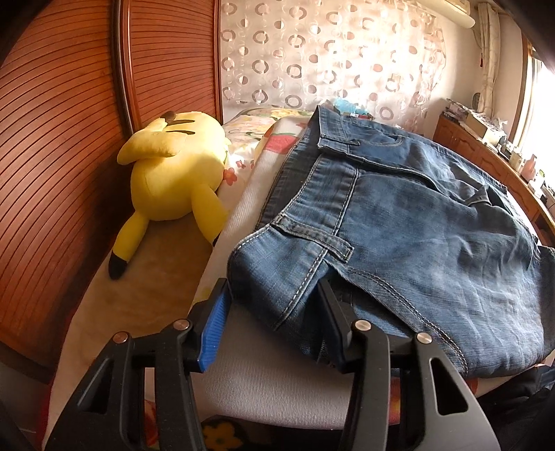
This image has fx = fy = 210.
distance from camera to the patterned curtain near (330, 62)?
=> 142.7 cm
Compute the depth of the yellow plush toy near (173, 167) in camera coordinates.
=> 36.6 cm
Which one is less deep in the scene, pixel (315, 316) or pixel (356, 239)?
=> Pixel (315, 316)
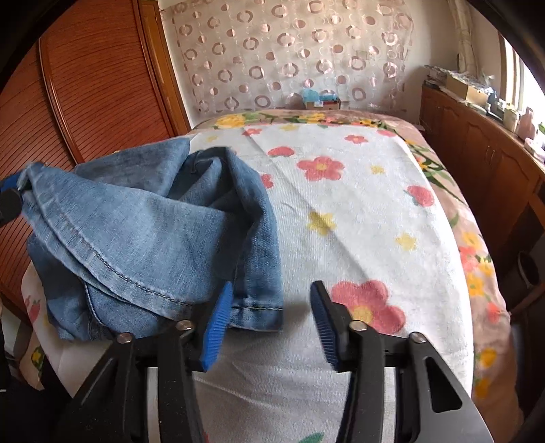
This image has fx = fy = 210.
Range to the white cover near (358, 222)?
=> 19.6 cm
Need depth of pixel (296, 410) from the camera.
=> 10.0 cm
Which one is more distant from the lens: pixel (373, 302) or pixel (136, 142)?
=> Pixel (136, 142)
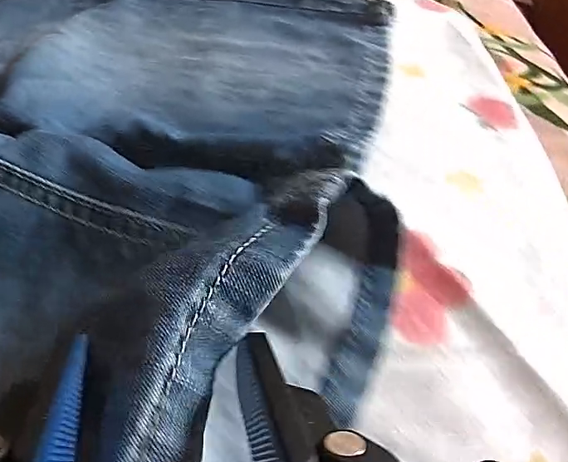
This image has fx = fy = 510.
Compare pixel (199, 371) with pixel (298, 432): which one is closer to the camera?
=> Pixel (298, 432)
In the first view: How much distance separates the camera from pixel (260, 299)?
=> 10.8 cm
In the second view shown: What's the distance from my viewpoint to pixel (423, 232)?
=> 17.5 cm
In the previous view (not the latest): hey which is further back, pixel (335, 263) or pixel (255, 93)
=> Pixel (255, 93)
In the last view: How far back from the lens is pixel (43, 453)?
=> 7.0 cm
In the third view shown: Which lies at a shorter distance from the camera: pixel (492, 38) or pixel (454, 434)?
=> Pixel (454, 434)
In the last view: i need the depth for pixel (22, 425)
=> 7.6 cm
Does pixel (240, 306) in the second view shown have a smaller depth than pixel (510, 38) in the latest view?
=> Yep
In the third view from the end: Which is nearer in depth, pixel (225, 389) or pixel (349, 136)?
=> Pixel (225, 389)
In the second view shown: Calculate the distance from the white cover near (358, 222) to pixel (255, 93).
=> 207.0 cm
